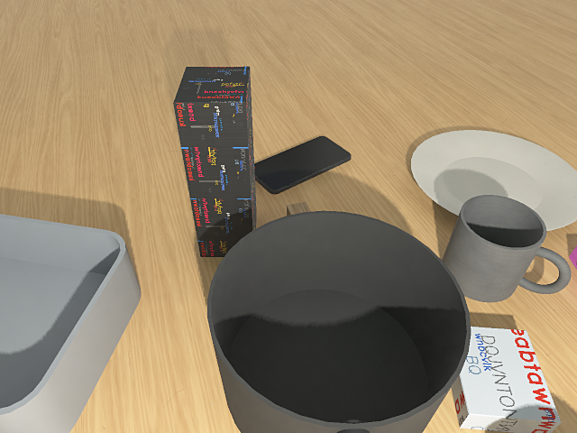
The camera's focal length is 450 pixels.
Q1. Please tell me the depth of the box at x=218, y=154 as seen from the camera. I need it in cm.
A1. 42.9 cm

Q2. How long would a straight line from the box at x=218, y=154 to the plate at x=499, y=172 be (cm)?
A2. 43.2 cm

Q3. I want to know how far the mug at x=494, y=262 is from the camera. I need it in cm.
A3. 45.0 cm

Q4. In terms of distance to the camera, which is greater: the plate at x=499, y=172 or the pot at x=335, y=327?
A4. the plate

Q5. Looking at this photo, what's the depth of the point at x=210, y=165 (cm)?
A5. 43.8 cm

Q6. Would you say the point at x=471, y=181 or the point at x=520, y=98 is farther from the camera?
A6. the point at x=520, y=98

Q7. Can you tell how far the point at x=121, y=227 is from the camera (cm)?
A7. 56.4 cm

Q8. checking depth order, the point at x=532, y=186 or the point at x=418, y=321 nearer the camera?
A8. the point at x=418, y=321

